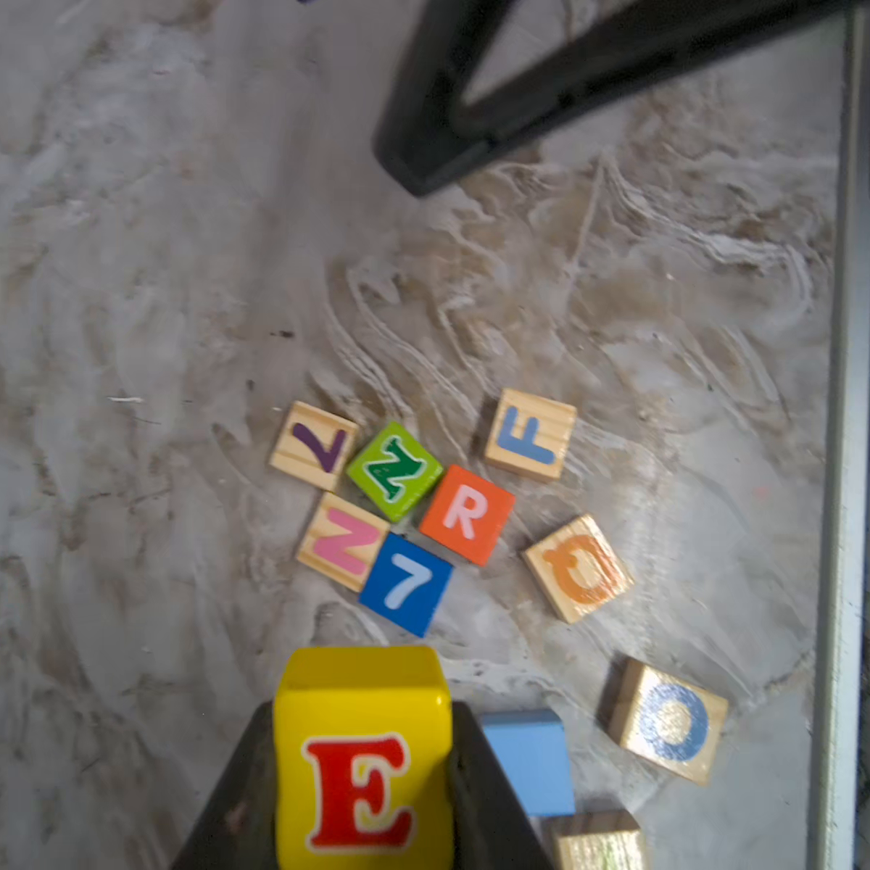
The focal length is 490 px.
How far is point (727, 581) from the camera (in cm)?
19.5
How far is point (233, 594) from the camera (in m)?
0.216
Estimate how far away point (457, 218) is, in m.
0.238
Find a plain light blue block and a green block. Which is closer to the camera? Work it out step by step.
Plain light blue block: pixel (526, 738), depth ~ 17.8 cm
Green block: pixel (396, 469), depth ~ 19.9 cm
Depths: 17.8 < 19.9
Answer: plain light blue block
